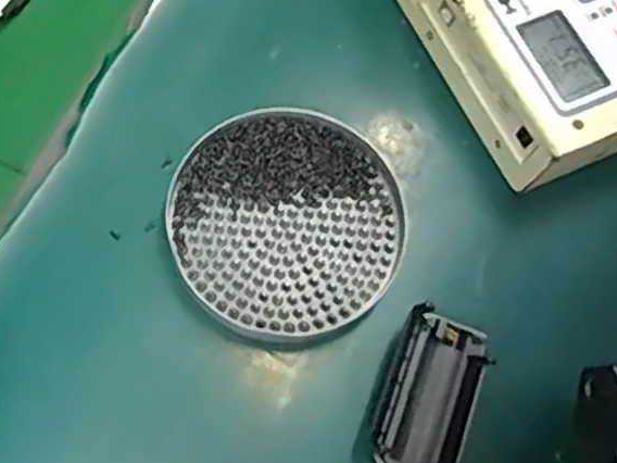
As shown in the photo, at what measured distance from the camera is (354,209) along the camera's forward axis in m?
0.385

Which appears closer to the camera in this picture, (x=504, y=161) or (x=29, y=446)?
(x=29, y=446)

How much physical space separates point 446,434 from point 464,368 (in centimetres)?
3.1

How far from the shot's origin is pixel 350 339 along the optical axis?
38.5 centimetres

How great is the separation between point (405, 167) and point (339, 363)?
108 millimetres

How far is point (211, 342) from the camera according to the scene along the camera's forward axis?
0.375 m

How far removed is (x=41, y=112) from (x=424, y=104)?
21.0cm

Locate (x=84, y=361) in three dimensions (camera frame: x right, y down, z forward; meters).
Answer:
(-0.108, 0.063, 0.359)

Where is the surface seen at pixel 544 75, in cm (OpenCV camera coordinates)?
(11.0, -7.4, 37.9)

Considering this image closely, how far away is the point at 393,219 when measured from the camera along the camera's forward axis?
38.5 centimetres

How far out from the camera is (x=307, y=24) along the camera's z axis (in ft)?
1.411

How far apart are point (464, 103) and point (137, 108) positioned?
173 millimetres

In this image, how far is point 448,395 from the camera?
36.8cm

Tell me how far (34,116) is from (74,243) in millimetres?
87

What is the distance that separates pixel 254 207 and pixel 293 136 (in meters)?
0.042

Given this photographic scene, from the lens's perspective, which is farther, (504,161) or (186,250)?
(504,161)

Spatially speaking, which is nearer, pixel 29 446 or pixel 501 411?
pixel 29 446

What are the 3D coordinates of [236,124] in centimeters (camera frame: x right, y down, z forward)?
(-3.7, -5.4, 38.4)

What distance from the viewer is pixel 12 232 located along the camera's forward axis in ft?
1.178

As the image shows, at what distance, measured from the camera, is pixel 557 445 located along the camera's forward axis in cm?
38.0

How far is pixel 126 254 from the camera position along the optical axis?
0.375 m
